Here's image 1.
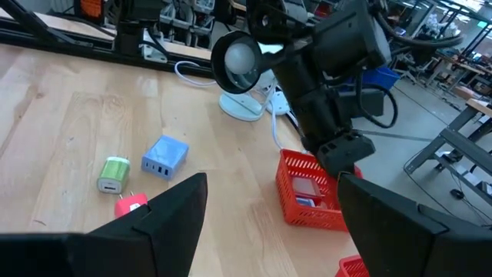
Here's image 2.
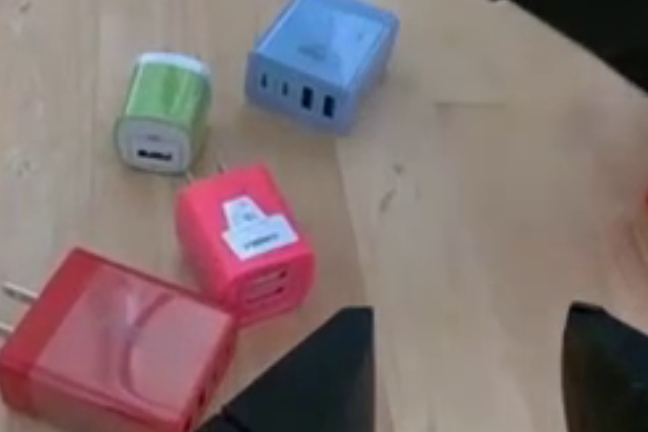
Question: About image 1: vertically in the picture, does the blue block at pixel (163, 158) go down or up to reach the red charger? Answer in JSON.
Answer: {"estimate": "down"}

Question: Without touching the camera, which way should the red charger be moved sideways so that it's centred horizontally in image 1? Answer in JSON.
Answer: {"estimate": "right"}

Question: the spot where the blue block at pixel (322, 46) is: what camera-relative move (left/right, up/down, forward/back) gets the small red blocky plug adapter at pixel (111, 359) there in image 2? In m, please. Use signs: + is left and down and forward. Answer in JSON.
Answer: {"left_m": -0.050, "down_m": -0.103, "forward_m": 0.103}

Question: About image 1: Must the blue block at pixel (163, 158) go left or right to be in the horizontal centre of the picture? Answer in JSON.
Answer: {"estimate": "right"}

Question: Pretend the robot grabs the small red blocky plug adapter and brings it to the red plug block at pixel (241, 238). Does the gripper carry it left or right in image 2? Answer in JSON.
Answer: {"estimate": "right"}

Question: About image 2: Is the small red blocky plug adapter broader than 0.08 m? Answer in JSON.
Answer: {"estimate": false}

